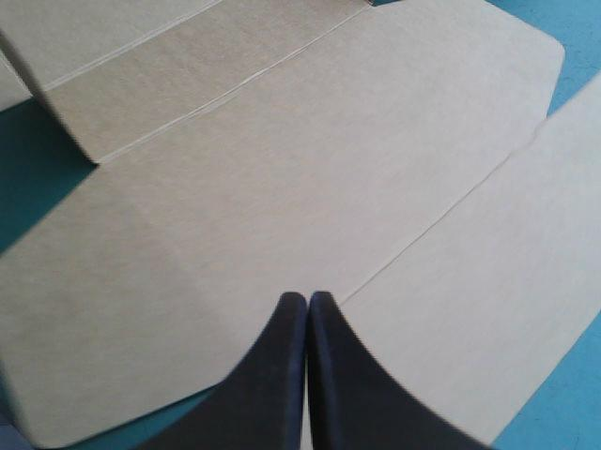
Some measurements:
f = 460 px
[request] Straight-line distance, the spot at (215,19) to the spot at (540,45)?
(A) 6 inches
(B) 3 inches
(C) 11 inches
[reply] C
[request] Give me the direct distance from the spot at (521,323) to the spot at (250,157).
(A) 8 inches
(B) 14 inches
[reply] A
[request] How far is the spot at (490,169) located from the spot at (465,367)?
(A) 3 inches
(B) 6 inches
[reply] B
[request] Check if the spot at (465,367) is closer to camera than the spot at (250,157).
(A) No
(B) Yes
[reply] B
[request] What's the distance from my viewpoint to the spot at (540,45)?
(A) 39 inches
(B) 60 inches
(C) 16 inches
(D) 25 inches
[reply] C
[request] Tell me the distance between the camera and the spot at (39,167).
(A) 12 inches
(B) 20 inches
(C) 7 inches
(D) 34 inches
[reply] A
